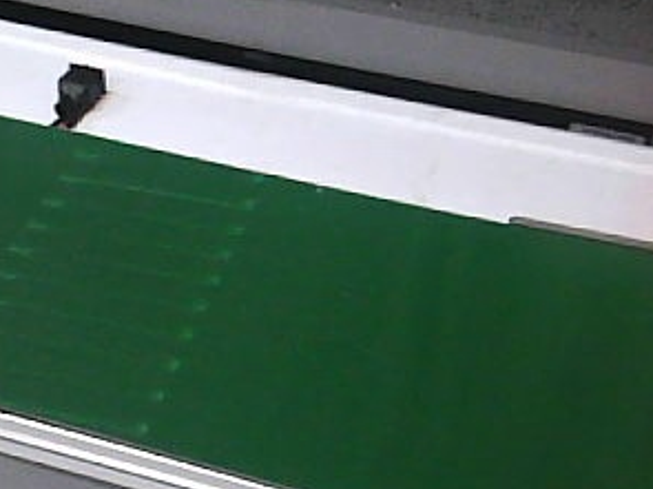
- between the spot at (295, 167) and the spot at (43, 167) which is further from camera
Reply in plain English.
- The spot at (295, 167).
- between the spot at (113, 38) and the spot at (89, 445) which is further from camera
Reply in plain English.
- The spot at (113, 38).
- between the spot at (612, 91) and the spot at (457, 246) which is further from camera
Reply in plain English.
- The spot at (612, 91).
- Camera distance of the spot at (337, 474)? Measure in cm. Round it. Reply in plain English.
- About 33 centimetres from the camera.
